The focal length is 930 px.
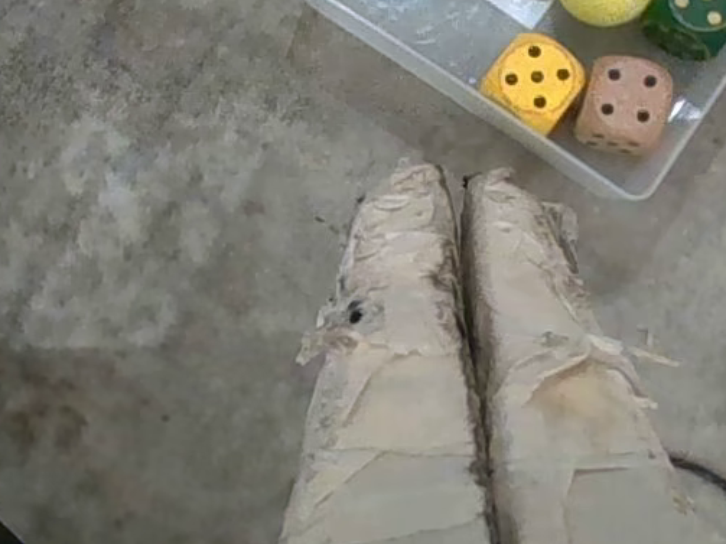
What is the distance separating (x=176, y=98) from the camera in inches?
23.69

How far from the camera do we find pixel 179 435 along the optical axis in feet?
1.92

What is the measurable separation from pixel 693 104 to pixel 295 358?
0.29 meters

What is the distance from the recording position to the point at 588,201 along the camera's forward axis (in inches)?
22.90

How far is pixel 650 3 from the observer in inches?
21.69

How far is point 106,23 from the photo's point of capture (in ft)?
2.00

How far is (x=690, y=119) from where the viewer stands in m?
0.53

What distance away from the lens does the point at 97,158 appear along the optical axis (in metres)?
0.60

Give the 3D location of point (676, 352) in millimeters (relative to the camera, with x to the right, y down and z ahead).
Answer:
(194, 50, 571)

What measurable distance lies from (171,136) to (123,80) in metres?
0.05

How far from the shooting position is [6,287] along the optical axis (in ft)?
1.97

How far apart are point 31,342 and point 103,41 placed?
202mm

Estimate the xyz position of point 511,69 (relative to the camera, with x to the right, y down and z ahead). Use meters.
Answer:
(0.087, -0.118, 0.538)

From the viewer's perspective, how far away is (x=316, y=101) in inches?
23.45

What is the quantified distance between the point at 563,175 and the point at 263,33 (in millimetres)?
214

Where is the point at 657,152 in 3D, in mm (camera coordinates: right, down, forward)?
(173, -70, 539)

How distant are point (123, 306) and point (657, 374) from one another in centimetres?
33.9

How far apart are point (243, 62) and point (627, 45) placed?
245 mm
